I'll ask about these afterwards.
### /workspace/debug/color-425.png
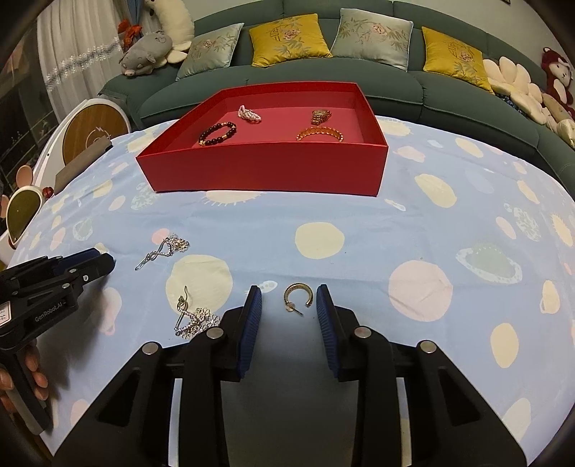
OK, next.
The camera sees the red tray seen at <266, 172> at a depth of 7 inches.
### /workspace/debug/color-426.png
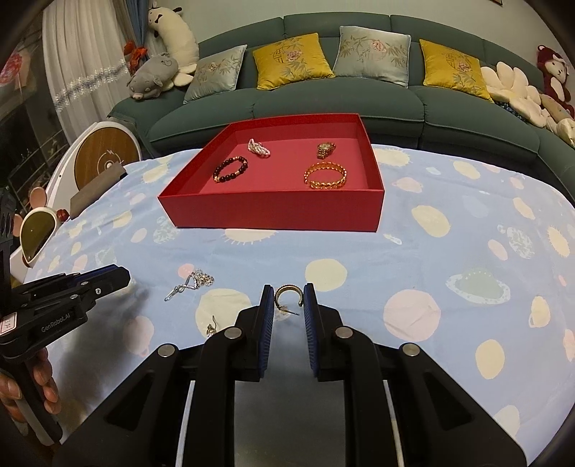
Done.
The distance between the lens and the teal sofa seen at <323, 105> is 29 inches.
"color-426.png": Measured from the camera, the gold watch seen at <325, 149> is 12 inches away.
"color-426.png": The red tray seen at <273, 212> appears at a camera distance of 8 inches.
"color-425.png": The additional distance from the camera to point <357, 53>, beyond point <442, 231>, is 26 inches.
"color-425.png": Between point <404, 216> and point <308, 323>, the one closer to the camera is point <308, 323>.
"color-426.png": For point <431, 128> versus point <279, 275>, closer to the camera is point <279, 275>.
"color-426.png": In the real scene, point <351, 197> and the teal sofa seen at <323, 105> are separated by 29 inches, point to point.
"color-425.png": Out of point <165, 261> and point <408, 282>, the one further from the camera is point <165, 261>.
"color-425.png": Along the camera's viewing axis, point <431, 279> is 5 inches out.
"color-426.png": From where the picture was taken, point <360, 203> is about 7 inches away.
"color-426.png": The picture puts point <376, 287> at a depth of 6 inches.
